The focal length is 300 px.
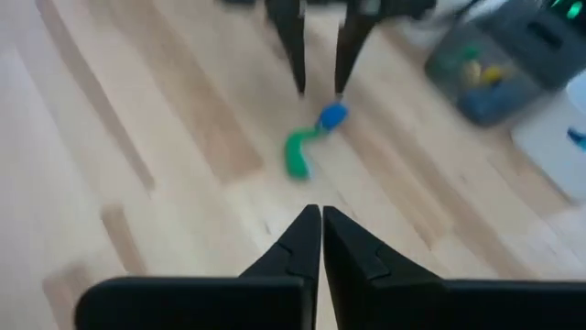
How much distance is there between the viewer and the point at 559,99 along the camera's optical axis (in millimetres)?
328

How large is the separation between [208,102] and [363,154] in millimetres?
167

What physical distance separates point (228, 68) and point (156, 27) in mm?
91

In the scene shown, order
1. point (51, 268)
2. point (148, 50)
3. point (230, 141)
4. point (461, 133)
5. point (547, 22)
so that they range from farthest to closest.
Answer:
point (547, 22)
point (461, 133)
point (148, 50)
point (230, 141)
point (51, 268)

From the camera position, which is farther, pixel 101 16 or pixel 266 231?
pixel 101 16

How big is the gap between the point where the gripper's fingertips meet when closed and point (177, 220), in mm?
159

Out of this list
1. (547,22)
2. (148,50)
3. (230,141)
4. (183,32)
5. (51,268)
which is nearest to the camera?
(51,268)

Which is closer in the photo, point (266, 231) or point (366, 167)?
point (266, 231)

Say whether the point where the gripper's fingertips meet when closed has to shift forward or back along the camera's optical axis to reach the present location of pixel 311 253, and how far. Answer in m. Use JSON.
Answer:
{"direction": "back", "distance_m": 0.039}

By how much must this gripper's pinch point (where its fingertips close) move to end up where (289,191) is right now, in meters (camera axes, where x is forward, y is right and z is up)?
(0.162, -0.014, -0.004)

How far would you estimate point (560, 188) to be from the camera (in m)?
0.361

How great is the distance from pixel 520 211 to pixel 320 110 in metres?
0.257

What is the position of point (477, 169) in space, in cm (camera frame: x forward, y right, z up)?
(35.5, 21.9, -0.4)

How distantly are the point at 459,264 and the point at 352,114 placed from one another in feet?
0.613

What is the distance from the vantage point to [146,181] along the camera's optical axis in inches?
9.39

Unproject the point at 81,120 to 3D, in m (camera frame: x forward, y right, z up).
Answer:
(0.249, -0.178, 0.038)

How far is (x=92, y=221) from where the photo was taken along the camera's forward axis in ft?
0.700

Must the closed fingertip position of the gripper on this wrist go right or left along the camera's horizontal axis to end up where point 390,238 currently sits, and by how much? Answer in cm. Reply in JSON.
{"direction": "right", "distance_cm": 7.8}

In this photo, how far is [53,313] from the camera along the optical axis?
18.2cm

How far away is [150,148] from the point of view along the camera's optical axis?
0.253 metres

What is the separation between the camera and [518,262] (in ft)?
0.990

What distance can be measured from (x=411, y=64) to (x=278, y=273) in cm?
43.3

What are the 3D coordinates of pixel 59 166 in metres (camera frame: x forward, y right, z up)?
(0.226, -0.178, 0.000)

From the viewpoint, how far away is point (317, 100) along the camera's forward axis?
0.337 meters

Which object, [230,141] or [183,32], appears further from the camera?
[183,32]

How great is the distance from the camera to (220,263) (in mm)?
224

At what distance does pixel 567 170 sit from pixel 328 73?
30.2 centimetres
